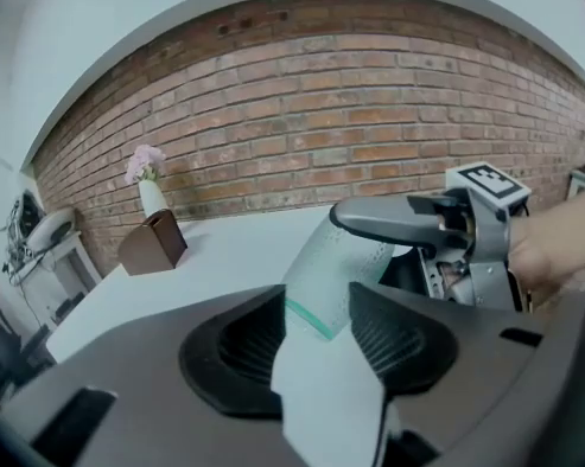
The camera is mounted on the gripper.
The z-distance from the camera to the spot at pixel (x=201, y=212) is 65 cm.
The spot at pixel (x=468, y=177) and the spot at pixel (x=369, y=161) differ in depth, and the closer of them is the spot at pixel (x=468, y=177).
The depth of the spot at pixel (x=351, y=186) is 54 cm.
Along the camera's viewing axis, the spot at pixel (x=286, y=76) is 40 cm out.
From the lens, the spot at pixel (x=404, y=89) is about 36 cm away.
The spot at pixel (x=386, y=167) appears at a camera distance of 49 cm.
